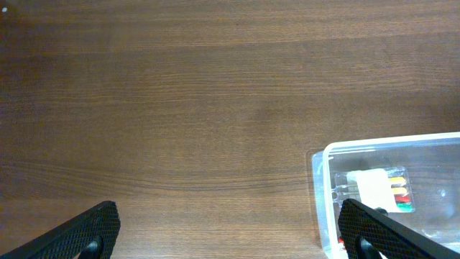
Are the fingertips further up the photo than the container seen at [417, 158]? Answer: No.
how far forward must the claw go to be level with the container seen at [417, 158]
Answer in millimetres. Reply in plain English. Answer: Projected onto the approach axis, the distance from the fingertips to the container comes to 260 millimetres.
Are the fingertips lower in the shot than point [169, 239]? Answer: No.
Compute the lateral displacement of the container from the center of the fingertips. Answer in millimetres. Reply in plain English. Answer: Lining my fingers up with the container takes a sideways move of 317 millimetres to the right.
